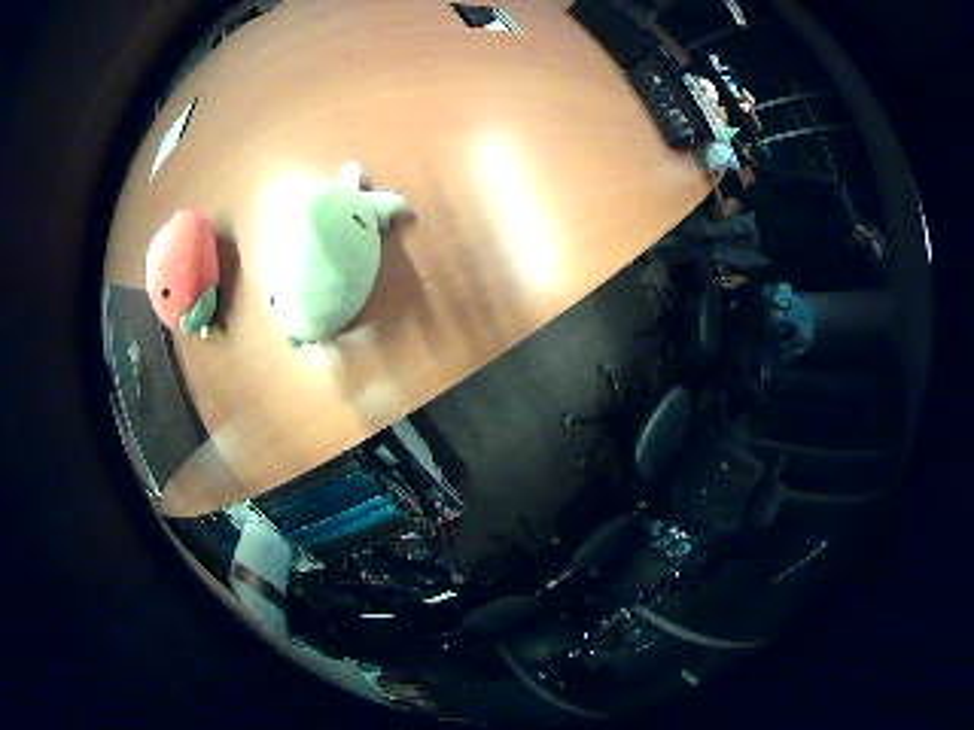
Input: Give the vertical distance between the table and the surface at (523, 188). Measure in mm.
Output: 0 millimeters.
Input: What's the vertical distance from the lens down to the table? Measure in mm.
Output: 263 millimeters.
